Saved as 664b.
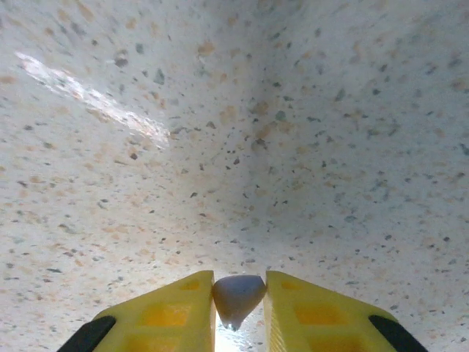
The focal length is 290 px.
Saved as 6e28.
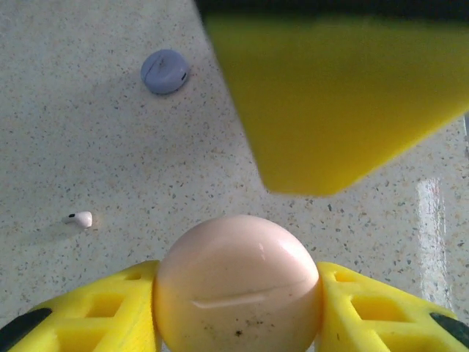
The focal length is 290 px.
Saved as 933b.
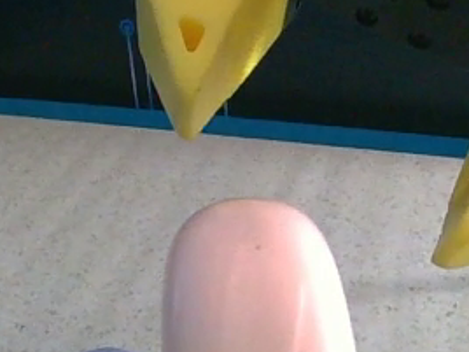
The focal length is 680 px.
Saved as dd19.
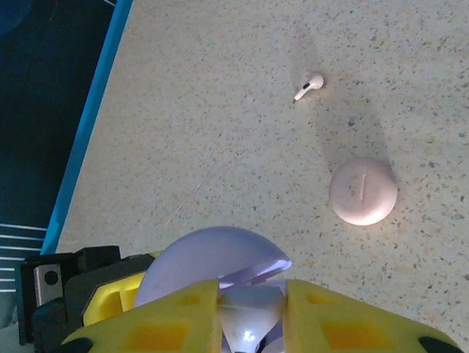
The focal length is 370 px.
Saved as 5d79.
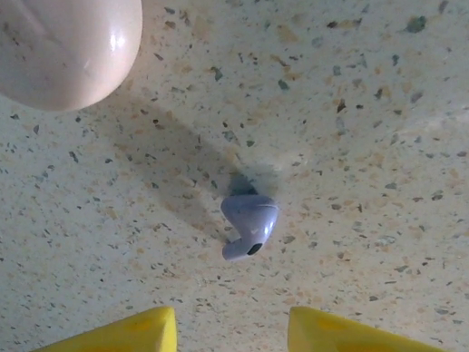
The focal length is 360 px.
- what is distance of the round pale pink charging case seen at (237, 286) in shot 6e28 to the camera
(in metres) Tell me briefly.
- It's 0.073 metres away.
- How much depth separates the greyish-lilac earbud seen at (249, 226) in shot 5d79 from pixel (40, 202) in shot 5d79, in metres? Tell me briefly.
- About 0.030 metres.
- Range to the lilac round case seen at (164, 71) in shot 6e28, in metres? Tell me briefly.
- Roughly 0.283 metres from the viewpoint.
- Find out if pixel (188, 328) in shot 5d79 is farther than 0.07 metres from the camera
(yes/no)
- yes
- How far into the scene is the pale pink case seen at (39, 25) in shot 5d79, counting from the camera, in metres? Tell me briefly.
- Roughly 0.072 metres from the viewpoint.
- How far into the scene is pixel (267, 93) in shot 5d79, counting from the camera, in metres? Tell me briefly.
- Approximately 0.092 metres.
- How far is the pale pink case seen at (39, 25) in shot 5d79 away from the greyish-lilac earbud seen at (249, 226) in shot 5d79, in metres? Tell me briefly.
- Somewhere around 0.072 metres.
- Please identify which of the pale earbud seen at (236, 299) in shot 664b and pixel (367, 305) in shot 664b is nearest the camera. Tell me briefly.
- Pixel (367, 305) in shot 664b is the nearer one.
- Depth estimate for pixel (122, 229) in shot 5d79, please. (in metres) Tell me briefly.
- It's about 0.134 metres away.
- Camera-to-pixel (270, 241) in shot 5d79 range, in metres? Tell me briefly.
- I'd estimate 0.121 metres.
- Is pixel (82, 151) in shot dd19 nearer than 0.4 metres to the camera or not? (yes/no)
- no
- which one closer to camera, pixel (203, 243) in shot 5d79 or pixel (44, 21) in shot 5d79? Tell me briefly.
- Pixel (44, 21) in shot 5d79 is closer to the camera.
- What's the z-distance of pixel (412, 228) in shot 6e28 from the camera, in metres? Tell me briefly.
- Its depth is about 0.201 metres.
